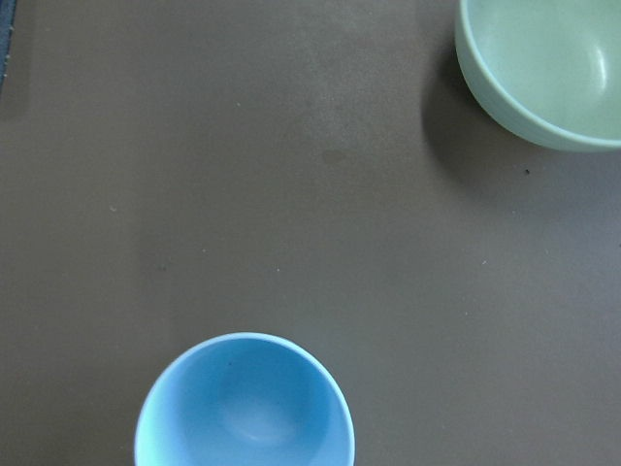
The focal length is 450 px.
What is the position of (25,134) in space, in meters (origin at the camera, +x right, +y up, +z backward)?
(-0.163, 0.055, -0.256)

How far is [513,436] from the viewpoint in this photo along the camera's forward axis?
237 mm

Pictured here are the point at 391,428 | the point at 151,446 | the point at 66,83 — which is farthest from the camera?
the point at 66,83

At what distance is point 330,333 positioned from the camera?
0.243 metres

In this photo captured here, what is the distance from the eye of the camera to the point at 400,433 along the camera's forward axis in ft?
0.776

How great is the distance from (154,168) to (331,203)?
0.102m

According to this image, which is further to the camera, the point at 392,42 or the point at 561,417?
the point at 392,42

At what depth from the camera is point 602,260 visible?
0.250 meters

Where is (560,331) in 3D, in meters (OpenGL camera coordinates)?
(0.136, -0.055, -0.244)

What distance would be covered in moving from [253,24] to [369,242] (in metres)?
0.146

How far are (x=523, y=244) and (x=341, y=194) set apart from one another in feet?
0.346

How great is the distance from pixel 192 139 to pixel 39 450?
0.185 metres

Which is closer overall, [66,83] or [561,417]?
[561,417]

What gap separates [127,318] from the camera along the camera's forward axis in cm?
24.3

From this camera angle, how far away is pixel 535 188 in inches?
10.03

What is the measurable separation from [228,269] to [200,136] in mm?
78

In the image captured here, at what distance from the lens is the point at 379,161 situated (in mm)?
256

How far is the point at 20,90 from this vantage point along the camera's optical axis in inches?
10.19

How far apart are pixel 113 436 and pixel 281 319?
107 mm

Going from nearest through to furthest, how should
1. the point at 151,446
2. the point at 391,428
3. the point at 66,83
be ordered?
the point at 151,446 → the point at 391,428 → the point at 66,83

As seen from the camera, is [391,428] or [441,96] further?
[441,96]

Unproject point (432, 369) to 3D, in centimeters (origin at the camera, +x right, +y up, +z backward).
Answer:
(6.5, -7.4, -24.1)

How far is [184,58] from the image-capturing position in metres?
0.263
